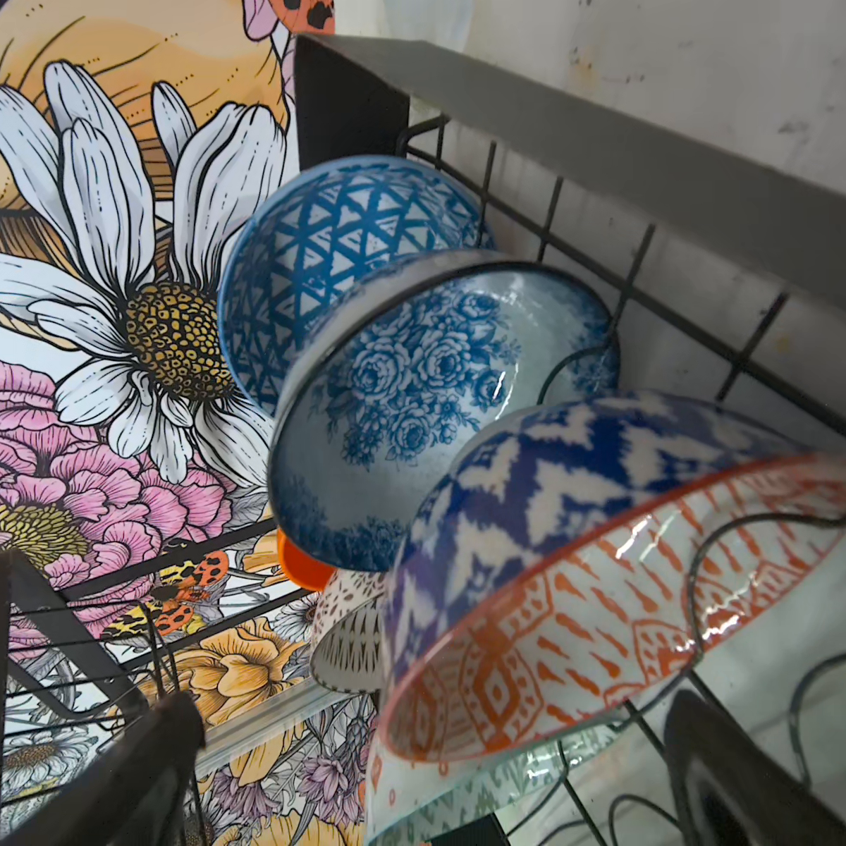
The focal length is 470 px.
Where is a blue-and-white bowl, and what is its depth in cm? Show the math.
Location: (369, 209)
Edges: (220, 344), (442, 173)
Size in the image = sqrt((442 - 220)^2 + (344 - 173)^2) = 280 px
Physical size: about 10.9 cm
Depth = focal length * physical size / size in the image = 470 * 10.9 / 280 = 18.3 cm
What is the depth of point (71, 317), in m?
0.329
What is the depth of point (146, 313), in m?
0.352
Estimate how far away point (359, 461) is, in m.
0.191
